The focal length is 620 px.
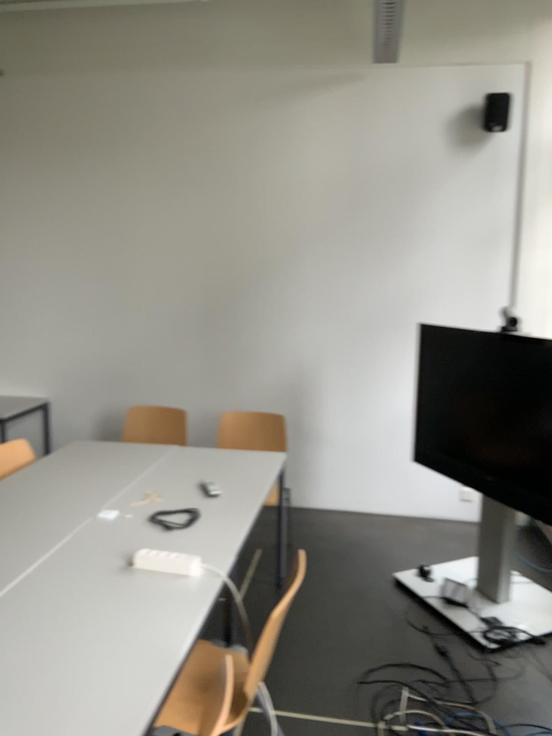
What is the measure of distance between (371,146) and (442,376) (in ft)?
5.38

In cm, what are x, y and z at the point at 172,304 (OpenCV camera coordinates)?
(-74, -40, 447)

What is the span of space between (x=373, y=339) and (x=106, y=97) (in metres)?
2.53

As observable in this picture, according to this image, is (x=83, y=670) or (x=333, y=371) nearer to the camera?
(x=83, y=670)

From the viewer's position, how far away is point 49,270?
15.0 feet

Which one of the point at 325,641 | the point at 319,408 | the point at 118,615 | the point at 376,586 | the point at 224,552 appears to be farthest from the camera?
the point at 319,408

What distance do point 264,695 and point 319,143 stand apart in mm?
3323

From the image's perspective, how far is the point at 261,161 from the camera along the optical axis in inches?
167

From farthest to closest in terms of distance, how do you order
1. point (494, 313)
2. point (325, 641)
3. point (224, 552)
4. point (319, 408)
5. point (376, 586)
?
1. point (319, 408)
2. point (494, 313)
3. point (376, 586)
4. point (325, 641)
5. point (224, 552)

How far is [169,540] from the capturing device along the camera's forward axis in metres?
2.15

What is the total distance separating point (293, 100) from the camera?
415 centimetres

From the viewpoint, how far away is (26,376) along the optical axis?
4707 mm

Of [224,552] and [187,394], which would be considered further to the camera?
[187,394]

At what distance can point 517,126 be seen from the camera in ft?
12.9

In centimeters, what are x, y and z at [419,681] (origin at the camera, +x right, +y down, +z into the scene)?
(59, 131, 253)

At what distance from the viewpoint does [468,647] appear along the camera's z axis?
2.79 m

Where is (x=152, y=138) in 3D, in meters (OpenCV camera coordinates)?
(-0.86, -1.55, 4.34)

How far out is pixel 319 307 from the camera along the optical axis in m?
4.30

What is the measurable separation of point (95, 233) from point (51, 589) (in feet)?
10.5

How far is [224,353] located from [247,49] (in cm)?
207

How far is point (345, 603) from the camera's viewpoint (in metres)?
3.14

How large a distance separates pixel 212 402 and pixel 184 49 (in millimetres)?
2446

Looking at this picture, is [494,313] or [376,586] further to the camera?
[494,313]
